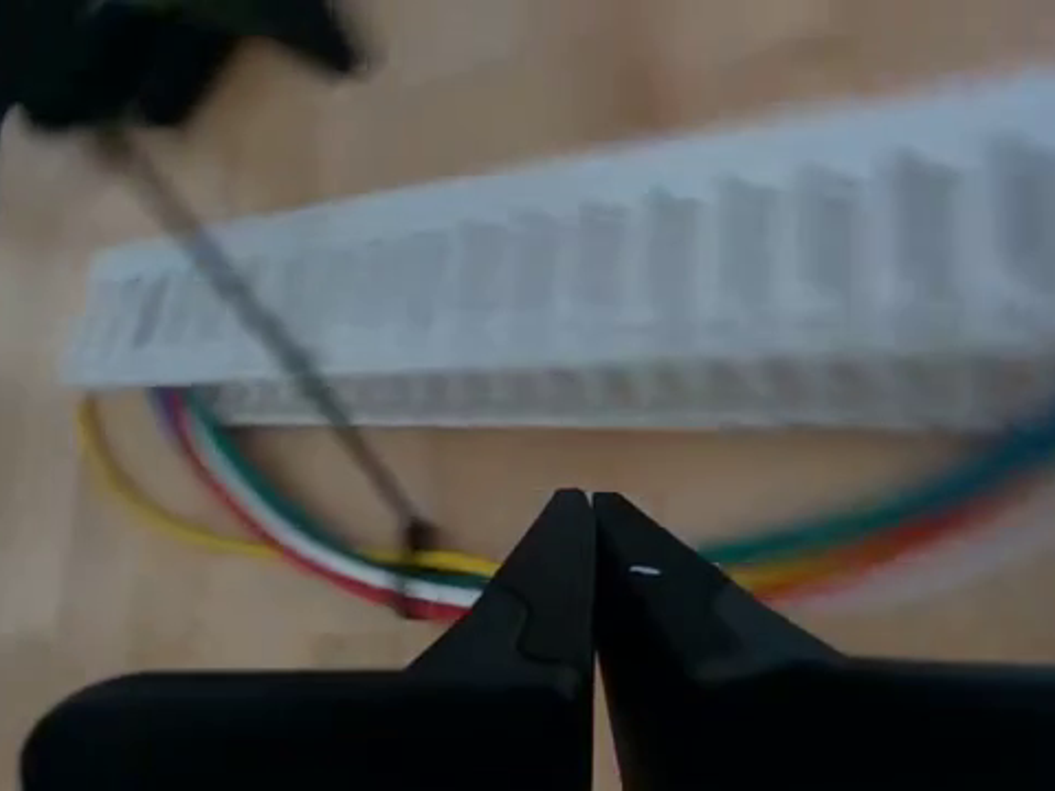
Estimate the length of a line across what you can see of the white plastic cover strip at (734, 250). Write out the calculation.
Actual size ≈ 6.5 cm
Endpoints: (712, 133), (768, 422)
Size in pixels = √((768 - 712)² + (422 - 133)²) = 294 px
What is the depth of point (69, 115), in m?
0.340
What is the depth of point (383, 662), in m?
0.202
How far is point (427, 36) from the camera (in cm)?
26.0
